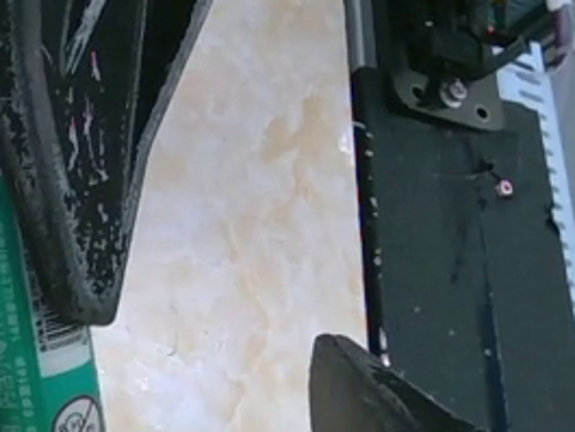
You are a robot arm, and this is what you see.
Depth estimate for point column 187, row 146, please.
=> 400 mm
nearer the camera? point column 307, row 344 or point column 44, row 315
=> point column 44, row 315
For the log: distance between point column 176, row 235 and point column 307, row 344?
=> 71 mm
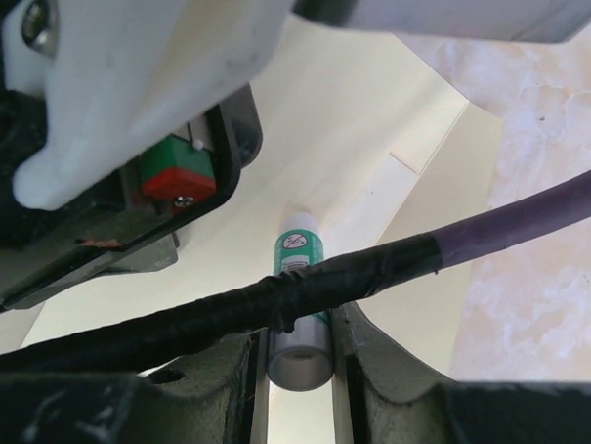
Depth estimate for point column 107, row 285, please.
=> 176 mm
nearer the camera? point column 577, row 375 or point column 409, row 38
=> point column 409, row 38
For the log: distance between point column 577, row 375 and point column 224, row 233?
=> 240 mm
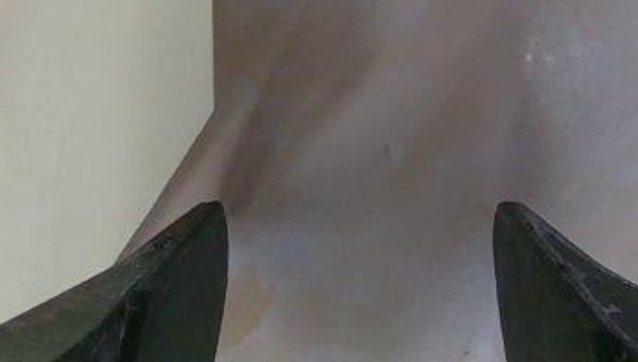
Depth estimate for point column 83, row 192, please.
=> 158 mm
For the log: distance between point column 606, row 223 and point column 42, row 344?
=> 111 mm
